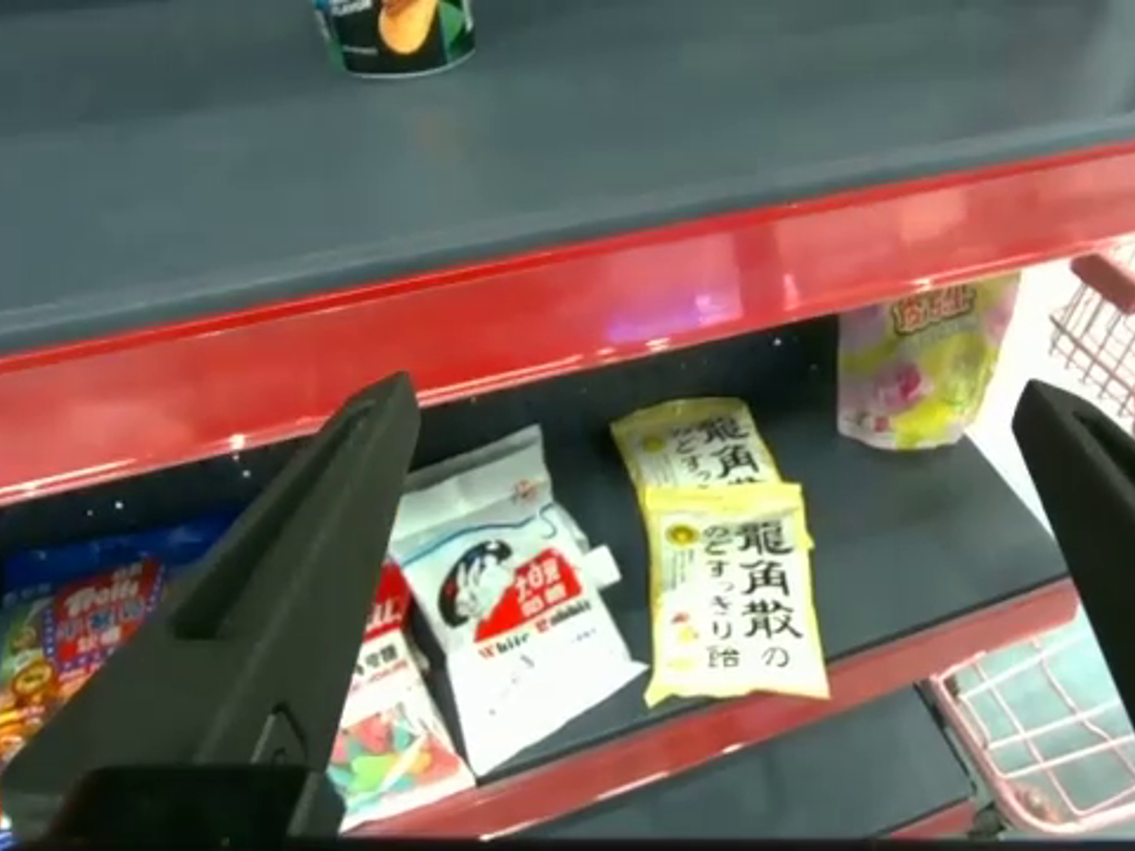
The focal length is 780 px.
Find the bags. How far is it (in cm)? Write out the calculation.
Location: (722, 589)
Opposite edges: (650, 596), (811, 592)
Size in pixels = sqrt((811 - 650)^2 + (596 - 592)^2) = 161 px
Real size: about 12.5 cm
Depth = focal length * real size / size in pixels = 780 * 12.5 / 161 = 60.6 cm
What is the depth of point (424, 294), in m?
0.237
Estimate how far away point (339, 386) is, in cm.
23.8
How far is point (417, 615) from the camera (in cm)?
58.3
